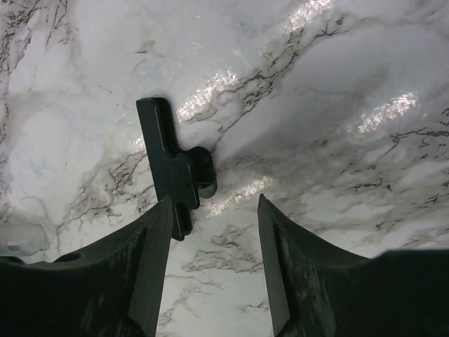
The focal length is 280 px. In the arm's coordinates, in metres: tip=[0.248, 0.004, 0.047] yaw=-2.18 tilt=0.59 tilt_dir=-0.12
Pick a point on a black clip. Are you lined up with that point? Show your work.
Black clip: at (184, 177)
Going straight down, the gripper lands at: (232, 181)
Error right in the picture ≈ -0.025 m
Error up in the picture ≈ 0.007 m
Picture right, in the arm's axes = (cos(yaw), sin(yaw)) = (cos(-2.18), sin(-2.18)) = (-0.572, -0.820)
Picture up, in the arm's axes = (-sin(yaw), cos(yaw)) = (0.820, -0.572)
Move = error right · picture right + error up · picture up = -0.025 · (-0.572, -0.820) + 0.007 · (0.820, -0.572) = (0.020, 0.016) m
Goal = tip + move = (0.248, 0.004) + (0.020, 0.016) = (0.268, 0.020) m
Distance to move = √(0.020² + 0.016²) = 0.026 m
Lined up (within 0.02 m)? 0.026 ≥ 0.02, so no
